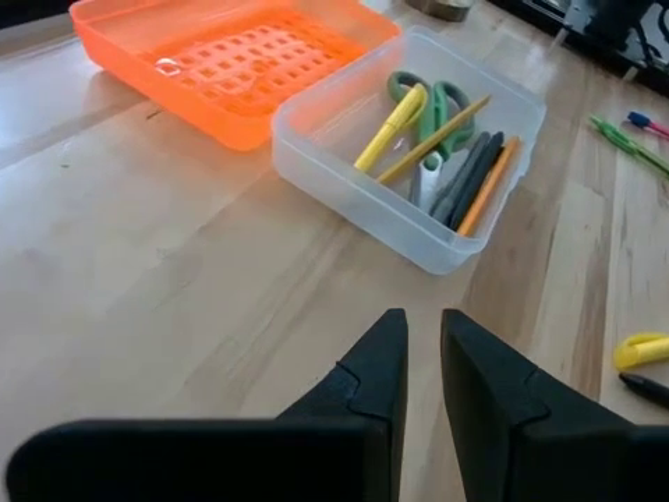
In a 1x2 grid whose cells are indexed by decreasing x, which cell contains the black pen at (643, 385), column 0 or column 1?
column 0
If the robot shifts sideways to the camera's left, does it go toward or away from the green pen at (618, 138)?
away from
If the black pen at (643, 385) is the target, is a rightward correction in the camera view the wrong move?
no
If I flick the orange tray at (219, 57) sideways toward whichever left-or-right border of the image is closest, does it go right or left?
left
